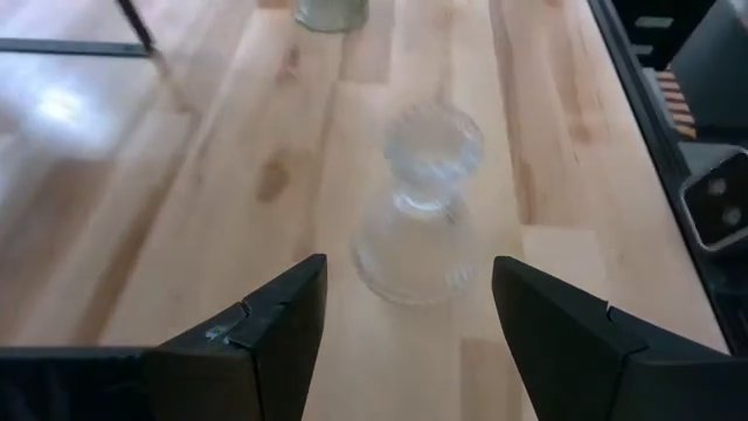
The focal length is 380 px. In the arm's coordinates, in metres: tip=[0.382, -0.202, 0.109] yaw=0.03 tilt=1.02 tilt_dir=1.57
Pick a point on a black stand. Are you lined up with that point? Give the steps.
Black stand: pixel (99, 47)
Going straight down, the gripper lands at: (386, 379)
Offset right in the image ≈ -0.252 m
Offset up in the image ≈ 0.270 m
Image right, in the arm's axes = (cos(yaw), sin(yaw)) = (cos(0.03), sin(0.03)) = (1.000, 0.030)
Image up, in the arm's axes = (-sin(yaw), cos(yaw)) = (-0.030, 1.000)
Move = offset right × image right + offset up × image up = -0.252 × (1.000, 0.030) + 0.270 × (-0.030, 1.000) = (-0.260, 0.262) m
Target = tip + move = (0.382, -0.202) + (-0.260, 0.262) = (0.122, 0.060) m
Distance to move = √((-0.260)² + 0.262²) = 0.369 m
Lined up (within 0.02 m)? 0.369 ≥ 0.02, so no
